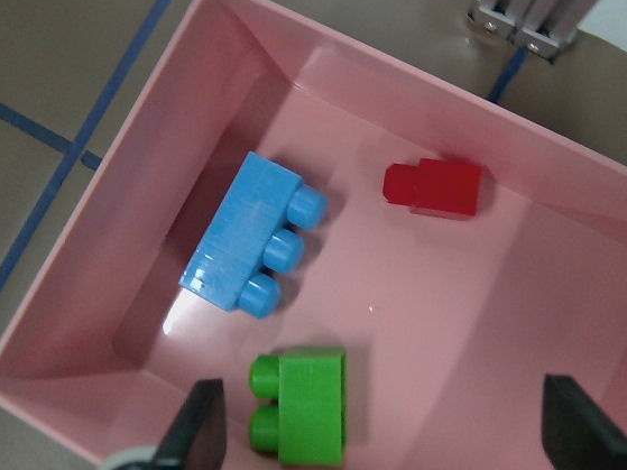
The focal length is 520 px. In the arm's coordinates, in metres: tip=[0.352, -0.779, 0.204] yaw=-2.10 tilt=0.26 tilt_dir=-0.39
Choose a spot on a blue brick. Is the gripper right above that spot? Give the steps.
Blue brick: at (246, 240)
Where the gripper would land: (372, 325)
Gap right in the picture ≈ -0.080 m
Gap up in the picture ≈ 0.059 m
Picture right, in the arm's axes = (cos(yaw), sin(yaw)) = (cos(-2.10), sin(-2.10)) = (-0.505, -0.863)
Picture up, in the arm's axes = (-sin(yaw), cos(yaw)) = (0.863, -0.505)
Move = gap right × picture right + gap up × picture up = -0.080 × (-0.505, -0.863) + 0.059 × (0.863, -0.505) = (0.091, 0.039) m
Target = tip + move = (0.352, -0.779) + (0.091, 0.039) = (0.443, -0.740) m
Length of the move = √(0.091² + 0.039²) = 0.099 m
Lined up (within 0.02 m)? 0.099 ≥ 0.02, so no
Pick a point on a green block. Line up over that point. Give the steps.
Green block: at (301, 427)
Where the gripper would land: (372, 325)
Gap right in the picture ≈ -0.047 m
Gap up in the picture ≈ -0.058 m
Picture right, in the arm's axes = (cos(yaw), sin(yaw)) = (cos(-2.10), sin(-2.10)) = (-0.505, -0.863)
Picture up, in the arm's axes = (-sin(yaw), cos(yaw)) = (0.863, -0.505)
Move = gap right × picture right + gap up × picture up = -0.047 × (-0.505, -0.863) + (-0.058) × (0.863, -0.505) = (-0.026, 0.070) m
Target = tip + move = (0.352, -0.779) + (-0.026, 0.070) = (0.326, -0.709) m
Length of the move = √((-0.026)² + 0.070²) = 0.075 m
Lined up to begin with (within 0.02 m)? 0.075 ≥ 0.02, so no
